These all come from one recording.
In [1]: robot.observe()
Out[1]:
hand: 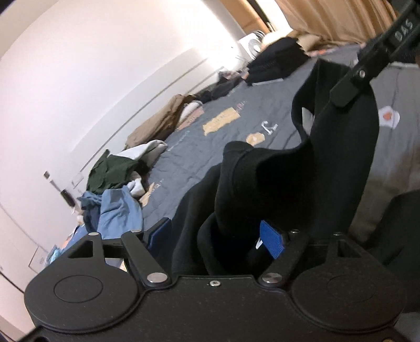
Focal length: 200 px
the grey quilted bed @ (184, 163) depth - 30.4 inches.
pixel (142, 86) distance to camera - 61.2 inches.
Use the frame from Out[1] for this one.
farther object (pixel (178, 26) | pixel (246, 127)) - Pixel (178, 26).
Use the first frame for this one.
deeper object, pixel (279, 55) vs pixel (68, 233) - Pixel (68, 233).
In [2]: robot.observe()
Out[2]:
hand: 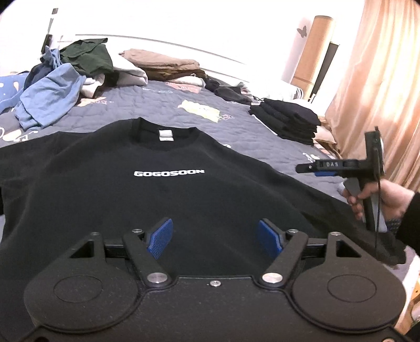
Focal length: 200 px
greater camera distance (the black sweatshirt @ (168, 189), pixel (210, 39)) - Pixel (210, 39).
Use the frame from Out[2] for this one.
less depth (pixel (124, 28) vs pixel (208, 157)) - Pixel (208, 157).
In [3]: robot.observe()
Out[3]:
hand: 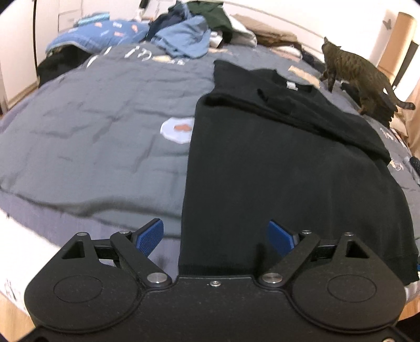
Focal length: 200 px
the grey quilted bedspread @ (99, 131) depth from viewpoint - 9.9 inches.
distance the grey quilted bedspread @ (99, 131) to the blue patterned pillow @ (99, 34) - 26.9 inches.
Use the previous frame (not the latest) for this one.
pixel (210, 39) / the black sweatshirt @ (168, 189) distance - 64.8 inches.
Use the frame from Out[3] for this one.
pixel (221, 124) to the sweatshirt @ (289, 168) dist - 5.0 inches.
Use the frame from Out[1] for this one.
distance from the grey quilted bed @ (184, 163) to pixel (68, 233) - 70.1 inches.
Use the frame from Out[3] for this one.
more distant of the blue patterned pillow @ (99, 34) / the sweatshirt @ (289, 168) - The blue patterned pillow.
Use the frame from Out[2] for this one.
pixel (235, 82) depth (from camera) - 68.2 inches.
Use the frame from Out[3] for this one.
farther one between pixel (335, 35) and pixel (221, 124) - Pixel (335, 35).
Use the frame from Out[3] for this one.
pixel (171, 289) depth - 2.1 inches.
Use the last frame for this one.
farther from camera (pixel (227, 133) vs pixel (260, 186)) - Pixel (227, 133).
